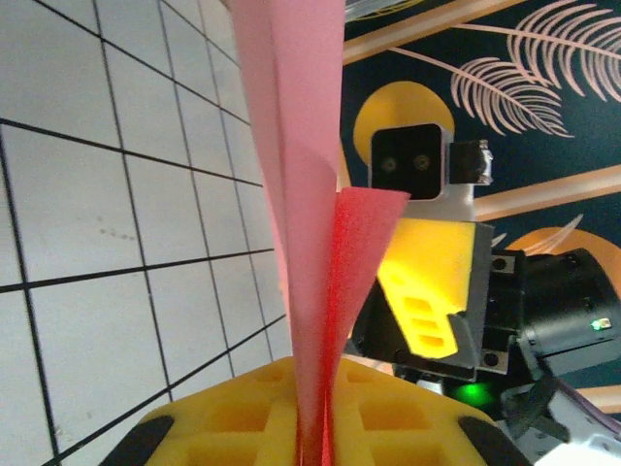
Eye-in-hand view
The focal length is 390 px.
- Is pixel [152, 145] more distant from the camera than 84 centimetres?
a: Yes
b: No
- b: No
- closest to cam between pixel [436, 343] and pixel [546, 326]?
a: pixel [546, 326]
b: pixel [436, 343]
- b: pixel [436, 343]
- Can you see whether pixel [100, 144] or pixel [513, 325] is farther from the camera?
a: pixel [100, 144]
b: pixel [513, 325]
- a: pixel [100, 144]
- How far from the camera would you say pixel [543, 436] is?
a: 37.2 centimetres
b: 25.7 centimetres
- b: 25.7 centimetres
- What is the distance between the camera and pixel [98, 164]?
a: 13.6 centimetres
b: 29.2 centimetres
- b: 29.2 centimetres
